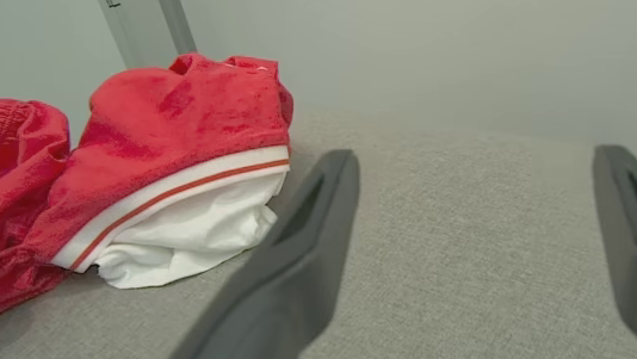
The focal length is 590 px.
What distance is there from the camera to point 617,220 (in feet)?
0.288

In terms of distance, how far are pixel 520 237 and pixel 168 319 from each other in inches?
8.04

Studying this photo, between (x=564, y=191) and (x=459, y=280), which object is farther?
(x=564, y=191)

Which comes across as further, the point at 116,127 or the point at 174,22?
the point at 174,22

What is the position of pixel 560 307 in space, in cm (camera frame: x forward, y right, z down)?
(27.8, 11.8, 6.4)

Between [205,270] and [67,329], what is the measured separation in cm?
8.1

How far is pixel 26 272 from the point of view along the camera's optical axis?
418mm

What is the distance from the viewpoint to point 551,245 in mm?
319

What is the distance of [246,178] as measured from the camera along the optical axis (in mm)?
391

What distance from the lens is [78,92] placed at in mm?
938

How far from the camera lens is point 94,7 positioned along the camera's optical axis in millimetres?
919

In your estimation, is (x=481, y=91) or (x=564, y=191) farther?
(x=481, y=91)

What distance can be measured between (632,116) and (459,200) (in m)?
0.408

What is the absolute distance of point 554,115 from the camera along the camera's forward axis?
2.412ft

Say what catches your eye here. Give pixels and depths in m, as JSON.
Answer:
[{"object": "garment", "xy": [84, 205], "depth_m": 0.396}]

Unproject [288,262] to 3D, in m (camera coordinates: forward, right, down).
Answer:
(0.088, -0.004, 0.012)

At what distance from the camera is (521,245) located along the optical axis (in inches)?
12.83

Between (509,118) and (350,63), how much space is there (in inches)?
11.82
